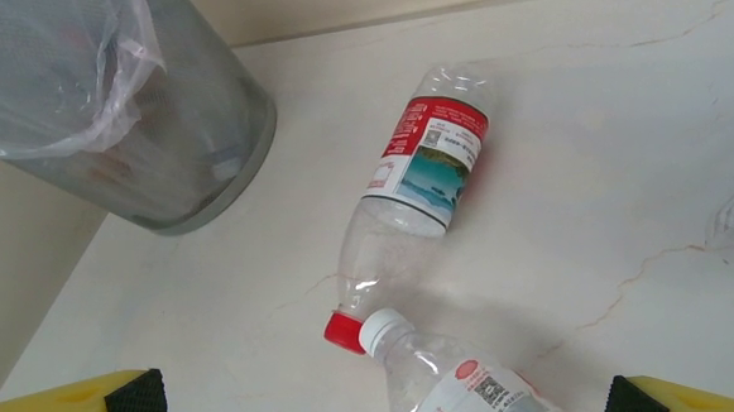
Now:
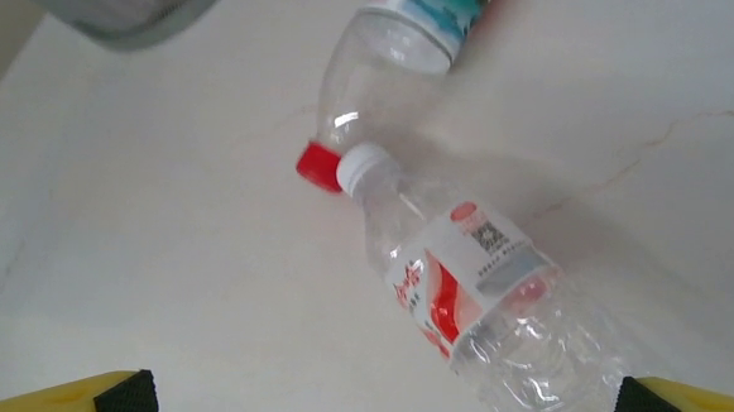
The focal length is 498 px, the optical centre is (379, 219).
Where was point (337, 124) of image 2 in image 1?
[357, 288]
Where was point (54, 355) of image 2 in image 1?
out of view
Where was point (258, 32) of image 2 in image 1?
[284, 210]
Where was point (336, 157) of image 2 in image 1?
[358, 323]
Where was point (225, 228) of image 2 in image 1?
[267, 391]
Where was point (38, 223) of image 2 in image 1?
hidden
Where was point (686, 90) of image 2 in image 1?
[650, 230]
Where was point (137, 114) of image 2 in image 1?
[185, 291]
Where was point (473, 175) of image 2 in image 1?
[479, 323]
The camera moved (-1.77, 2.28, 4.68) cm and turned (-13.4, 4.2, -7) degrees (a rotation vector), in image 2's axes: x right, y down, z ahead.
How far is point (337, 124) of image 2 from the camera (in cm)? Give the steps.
In image 1: (357, 288)
Lens distortion: small
With the camera's turn undone = (357, 288) rotated by (13.4, -4.2, 7) degrees = (319, 166)
Shift in y = 166 - 124 = 42 px
Pixels from centre = 166 - 219 = -53 px
Depth = (focal length · move down - pixels from centre · move ahead) / shift = (498 · 2.28 - (-53) · 4.68) / 42 = (1135.44 - (-248.04)) / 42 = 1383.48 / 42 = 32.9 cm
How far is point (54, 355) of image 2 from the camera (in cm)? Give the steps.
In image 1: out of view, so can't triangulate
Depth ≈ 36.6 cm
